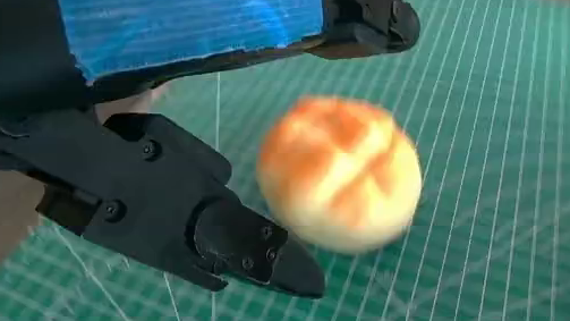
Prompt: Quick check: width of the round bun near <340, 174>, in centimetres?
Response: I'd put it at 7.8 cm.

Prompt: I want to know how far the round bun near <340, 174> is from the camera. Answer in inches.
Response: Looks like 7.6 in.

